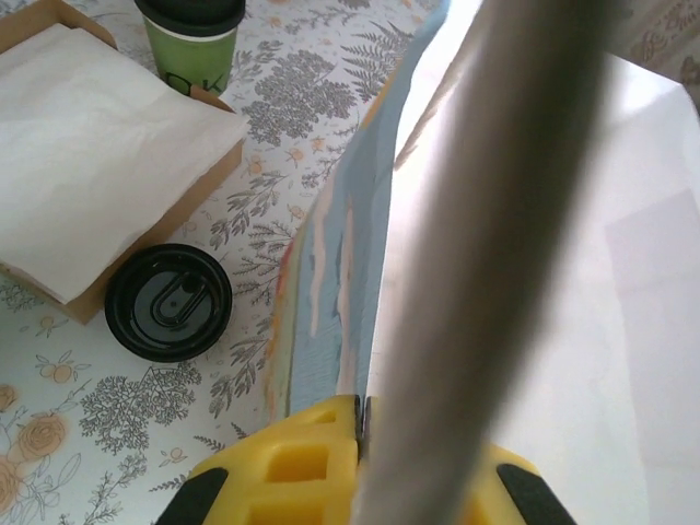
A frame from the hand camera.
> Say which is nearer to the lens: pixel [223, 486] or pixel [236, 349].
pixel [223, 486]
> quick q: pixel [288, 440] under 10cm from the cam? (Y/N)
Y
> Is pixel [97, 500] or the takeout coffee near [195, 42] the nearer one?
pixel [97, 500]
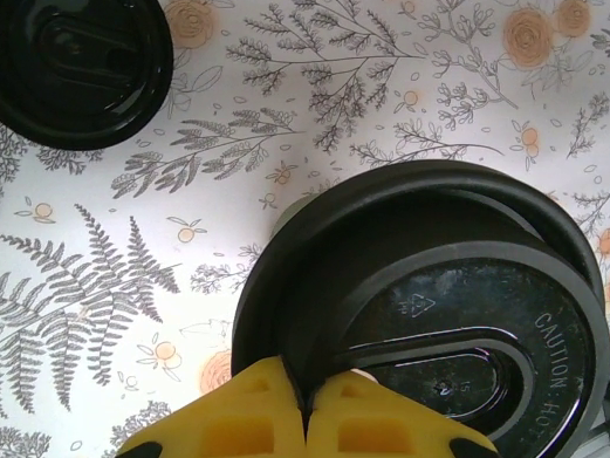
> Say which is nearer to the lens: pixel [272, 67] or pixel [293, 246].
pixel [293, 246]
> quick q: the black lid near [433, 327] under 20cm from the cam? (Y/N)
Y
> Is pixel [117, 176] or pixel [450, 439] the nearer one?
pixel [450, 439]
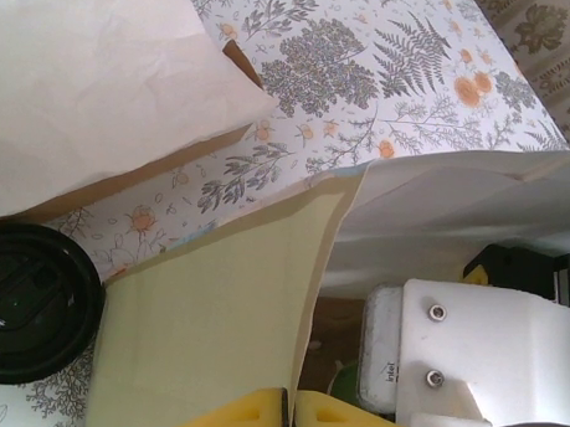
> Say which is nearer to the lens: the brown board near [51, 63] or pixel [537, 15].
brown board near [51, 63]
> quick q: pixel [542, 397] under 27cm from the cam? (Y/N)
Y
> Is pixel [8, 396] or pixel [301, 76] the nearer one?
pixel [8, 396]
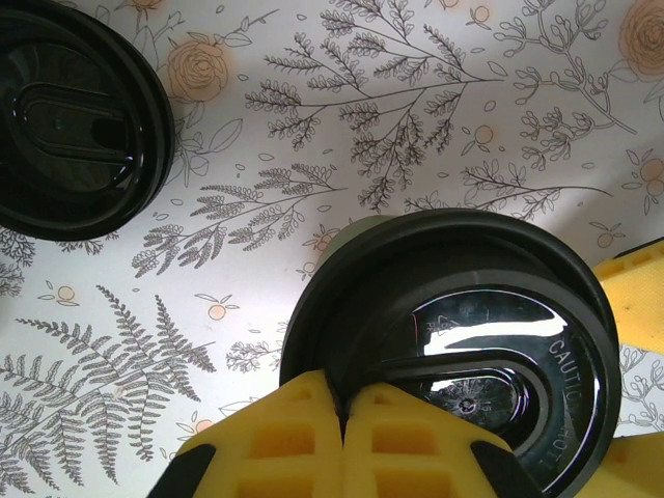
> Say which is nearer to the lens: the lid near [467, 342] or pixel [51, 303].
lid near [467, 342]
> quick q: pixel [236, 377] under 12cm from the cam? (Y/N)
N
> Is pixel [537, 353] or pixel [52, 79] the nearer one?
pixel [537, 353]
